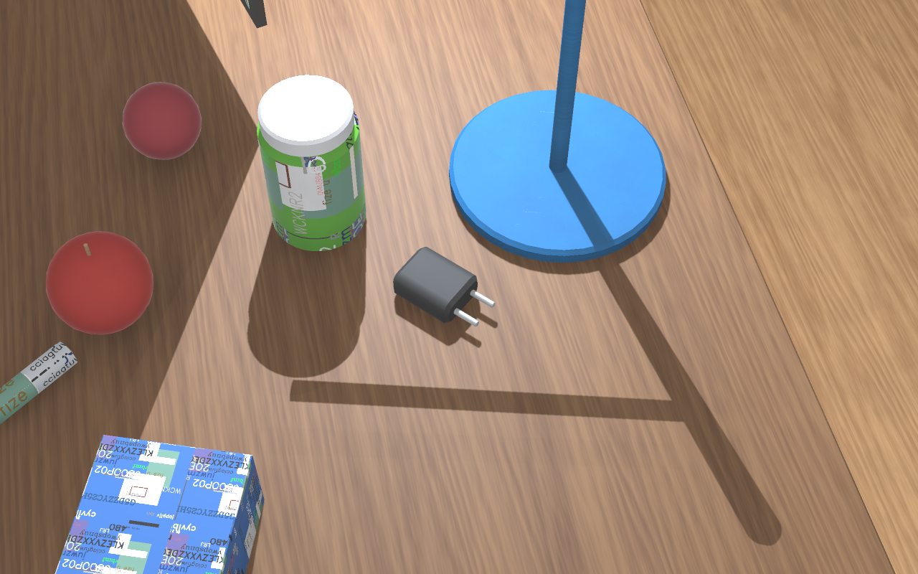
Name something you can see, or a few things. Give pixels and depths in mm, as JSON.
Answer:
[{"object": "jar", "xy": [312, 162], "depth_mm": 823}, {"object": "battery", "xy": [34, 379], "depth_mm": 823}]

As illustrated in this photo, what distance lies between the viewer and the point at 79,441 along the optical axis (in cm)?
81.6

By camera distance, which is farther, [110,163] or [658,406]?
[110,163]

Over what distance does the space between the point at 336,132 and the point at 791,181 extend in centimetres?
128.4

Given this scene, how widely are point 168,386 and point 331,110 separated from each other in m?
0.211

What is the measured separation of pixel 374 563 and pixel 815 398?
30.8 centimetres

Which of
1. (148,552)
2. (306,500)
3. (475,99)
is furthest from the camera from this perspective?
(475,99)

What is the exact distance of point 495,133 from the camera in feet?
3.122

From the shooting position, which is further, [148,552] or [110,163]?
[110,163]

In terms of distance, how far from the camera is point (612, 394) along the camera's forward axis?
33.03 inches

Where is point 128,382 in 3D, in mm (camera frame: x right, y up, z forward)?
(-218, -63, 841)

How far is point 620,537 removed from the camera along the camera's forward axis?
2.561 feet

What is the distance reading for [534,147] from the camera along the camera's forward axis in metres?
0.944

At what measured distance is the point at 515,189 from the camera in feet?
3.022

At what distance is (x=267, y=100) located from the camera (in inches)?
32.66

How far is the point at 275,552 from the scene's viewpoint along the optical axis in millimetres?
773

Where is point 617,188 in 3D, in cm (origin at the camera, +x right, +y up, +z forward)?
(11.5, 7.1, 92.2)

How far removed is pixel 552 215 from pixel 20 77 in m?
0.437
